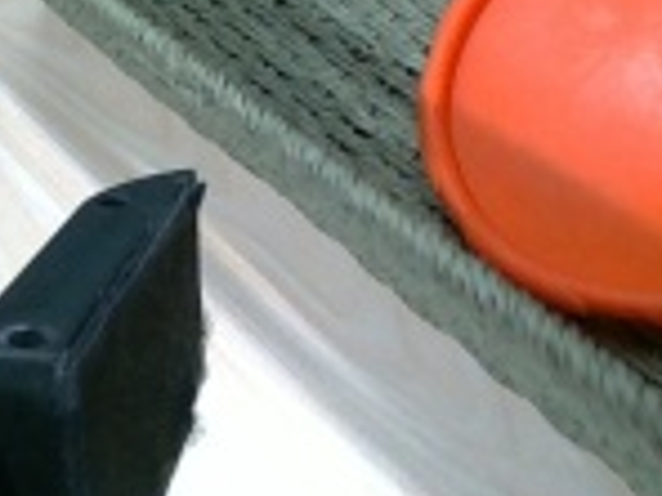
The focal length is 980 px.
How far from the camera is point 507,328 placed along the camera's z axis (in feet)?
0.573

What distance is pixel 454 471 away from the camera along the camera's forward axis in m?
0.281

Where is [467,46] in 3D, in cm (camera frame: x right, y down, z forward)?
(4.3, -6.3, 30.1)

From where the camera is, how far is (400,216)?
0.177 meters

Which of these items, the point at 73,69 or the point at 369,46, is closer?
the point at 369,46

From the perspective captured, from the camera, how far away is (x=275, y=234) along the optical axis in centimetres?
34.0

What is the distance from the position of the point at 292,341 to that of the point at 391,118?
82 mm

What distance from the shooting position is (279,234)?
0.339 m

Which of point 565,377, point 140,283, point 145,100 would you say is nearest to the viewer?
point 140,283

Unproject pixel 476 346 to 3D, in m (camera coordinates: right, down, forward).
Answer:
(0.038, 0.026, 0.257)

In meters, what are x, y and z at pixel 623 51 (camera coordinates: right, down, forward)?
(0.087, -0.058, 0.280)

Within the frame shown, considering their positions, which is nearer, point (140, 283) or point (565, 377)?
point (140, 283)

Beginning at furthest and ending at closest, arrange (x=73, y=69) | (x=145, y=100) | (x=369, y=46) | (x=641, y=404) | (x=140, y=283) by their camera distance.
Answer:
(x=73, y=69)
(x=145, y=100)
(x=369, y=46)
(x=641, y=404)
(x=140, y=283)

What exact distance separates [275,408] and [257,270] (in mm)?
50

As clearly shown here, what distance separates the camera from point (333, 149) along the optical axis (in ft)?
1.109

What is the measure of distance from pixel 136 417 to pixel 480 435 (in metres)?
0.211

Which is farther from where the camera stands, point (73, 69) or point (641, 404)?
point (73, 69)

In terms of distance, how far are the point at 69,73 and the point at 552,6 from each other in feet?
0.726

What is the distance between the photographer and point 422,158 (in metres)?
0.291

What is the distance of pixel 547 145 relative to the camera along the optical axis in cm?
27.8

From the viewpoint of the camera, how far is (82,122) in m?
0.406

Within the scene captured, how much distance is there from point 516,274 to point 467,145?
0.046 meters

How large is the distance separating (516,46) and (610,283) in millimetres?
83
